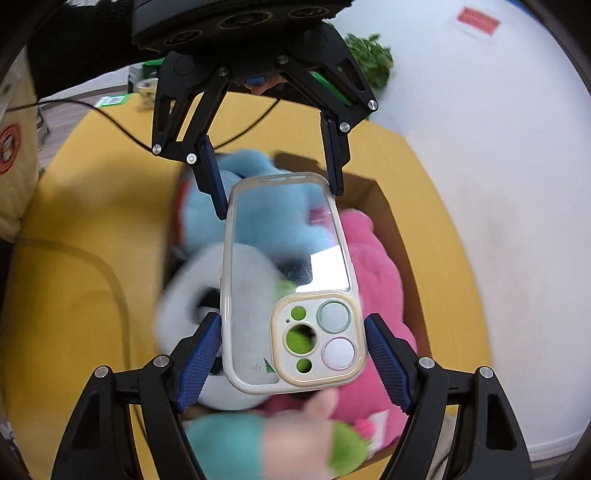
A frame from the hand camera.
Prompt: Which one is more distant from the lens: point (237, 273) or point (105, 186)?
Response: Point (105, 186)

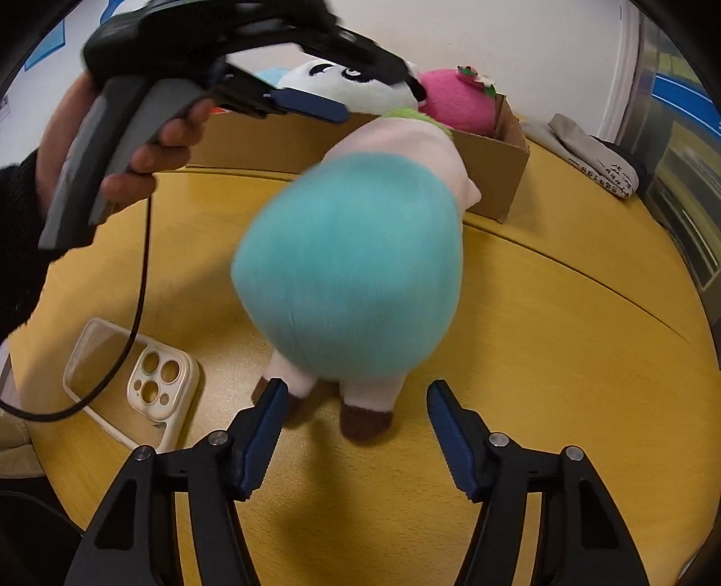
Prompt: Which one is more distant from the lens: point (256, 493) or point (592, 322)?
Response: Point (592, 322)

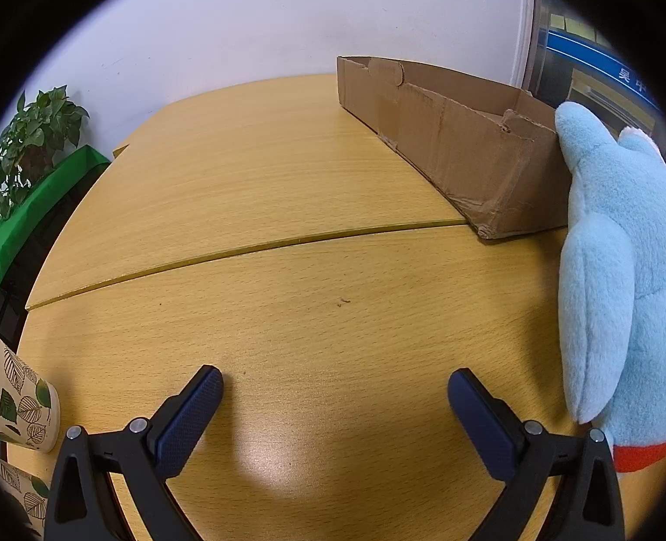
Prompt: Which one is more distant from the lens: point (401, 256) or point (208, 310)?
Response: Point (401, 256)

